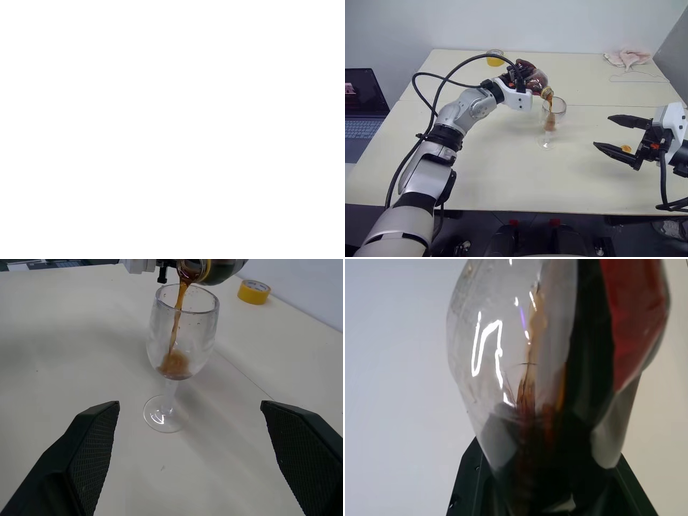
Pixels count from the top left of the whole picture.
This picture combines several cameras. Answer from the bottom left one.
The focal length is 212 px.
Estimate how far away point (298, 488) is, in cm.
7.4
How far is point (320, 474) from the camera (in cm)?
6.4
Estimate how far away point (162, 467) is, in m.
0.263
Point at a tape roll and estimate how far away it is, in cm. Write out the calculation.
Location: (254, 291)
Opposite edges: (240, 287), (268, 297)
Apparent span = sqrt((268 - 240)^2 + (297 - 287)^2) = 30 px
True span ≈ 9.0 cm
Depth = focal length * true span / apparent span = 212 * 9.0 / 30 = 63.6 cm
